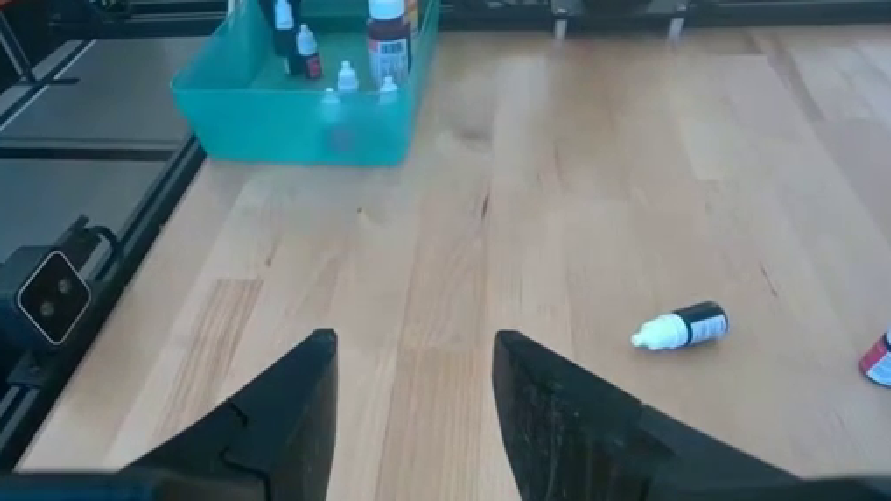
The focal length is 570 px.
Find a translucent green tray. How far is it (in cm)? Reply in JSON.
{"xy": [258, 112], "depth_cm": 42.5}
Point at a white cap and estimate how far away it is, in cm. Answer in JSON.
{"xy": [282, 13], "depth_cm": 49.8}
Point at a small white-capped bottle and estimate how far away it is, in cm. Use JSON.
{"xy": [694, 324], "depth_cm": 29.3}
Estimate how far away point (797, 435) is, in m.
0.263
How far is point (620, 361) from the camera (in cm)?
30.0
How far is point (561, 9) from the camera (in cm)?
55.7
